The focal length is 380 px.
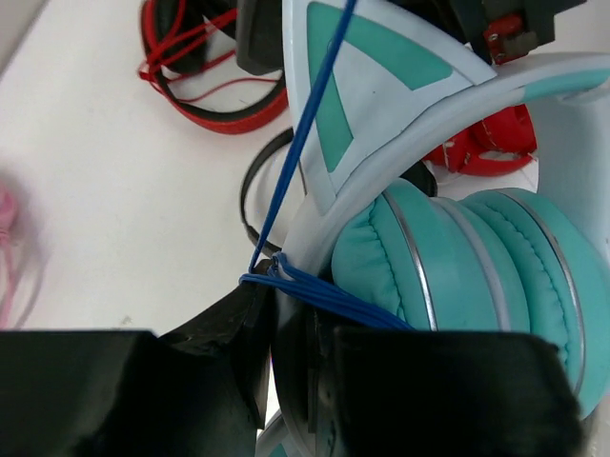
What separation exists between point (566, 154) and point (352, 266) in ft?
0.243

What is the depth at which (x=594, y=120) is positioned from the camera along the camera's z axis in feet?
0.323

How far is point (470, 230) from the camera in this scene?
0.098 metres

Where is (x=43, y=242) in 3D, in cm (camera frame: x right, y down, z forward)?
(-30.1, 1.2, 42.6)

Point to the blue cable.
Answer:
(303, 138)

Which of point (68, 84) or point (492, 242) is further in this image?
point (68, 84)

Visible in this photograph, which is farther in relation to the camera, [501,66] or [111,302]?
[111,302]

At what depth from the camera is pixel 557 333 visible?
94 millimetres

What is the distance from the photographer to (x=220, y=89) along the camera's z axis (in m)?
0.443

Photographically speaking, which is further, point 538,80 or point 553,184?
point 553,184

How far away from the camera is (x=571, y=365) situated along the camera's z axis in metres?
0.096

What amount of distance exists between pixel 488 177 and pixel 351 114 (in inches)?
13.58

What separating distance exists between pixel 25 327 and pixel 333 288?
0.454m

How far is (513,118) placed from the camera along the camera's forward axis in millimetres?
324

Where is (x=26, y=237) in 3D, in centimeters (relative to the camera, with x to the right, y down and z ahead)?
(-32.4, 0.7, 43.0)

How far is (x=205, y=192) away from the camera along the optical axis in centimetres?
41.8

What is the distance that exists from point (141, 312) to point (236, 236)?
13.0cm

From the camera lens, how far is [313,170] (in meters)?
0.091

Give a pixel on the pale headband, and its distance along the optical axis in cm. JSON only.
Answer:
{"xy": [320, 214], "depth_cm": 9.4}
